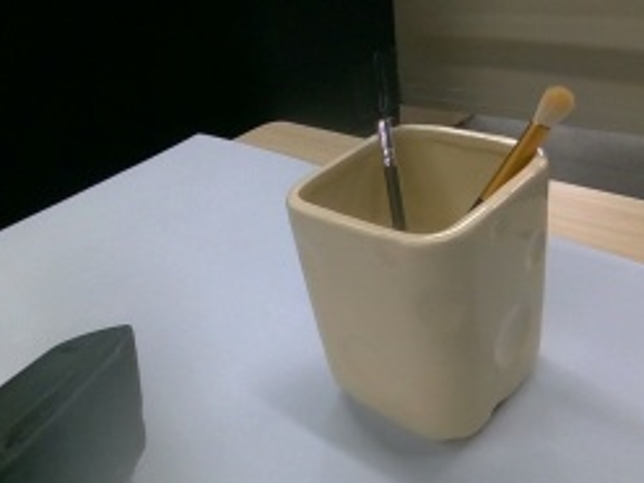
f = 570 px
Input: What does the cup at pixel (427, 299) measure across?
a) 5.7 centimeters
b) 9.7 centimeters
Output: b) 9.7 centimeters
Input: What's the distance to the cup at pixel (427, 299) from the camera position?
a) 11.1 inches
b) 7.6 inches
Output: b) 7.6 inches
